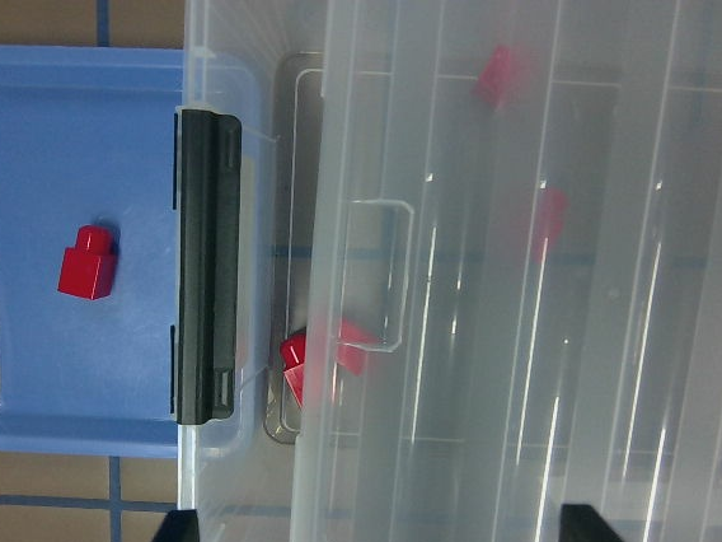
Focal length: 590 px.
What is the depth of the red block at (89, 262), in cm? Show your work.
Real size: about 6.1 cm
Endpoints: (83, 296), (96, 225)
Size in the image = sqrt((96 - 83)^2 + (296 - 225)^2) = 72 px
Depth = focal length * real size / size in the image = 590 * 6.1 / 72 = 50.0 cm
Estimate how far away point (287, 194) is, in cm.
48.6
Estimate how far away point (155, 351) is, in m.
0.528
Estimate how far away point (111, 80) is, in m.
0.484
